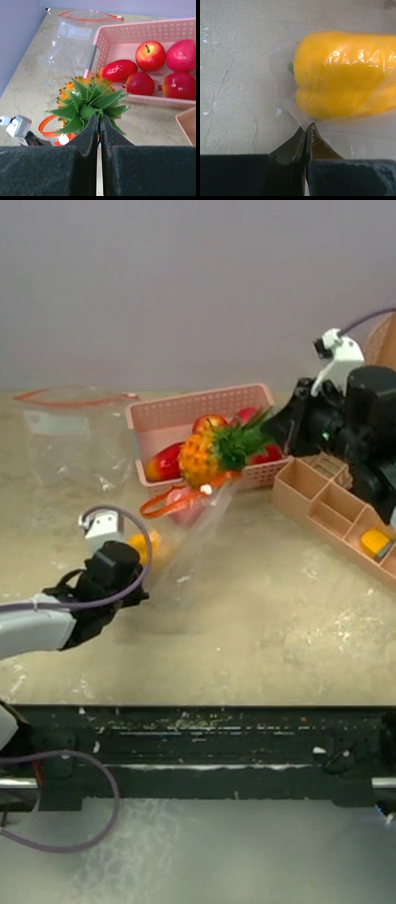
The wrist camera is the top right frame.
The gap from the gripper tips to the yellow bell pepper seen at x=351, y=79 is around 5.9 centimeters.
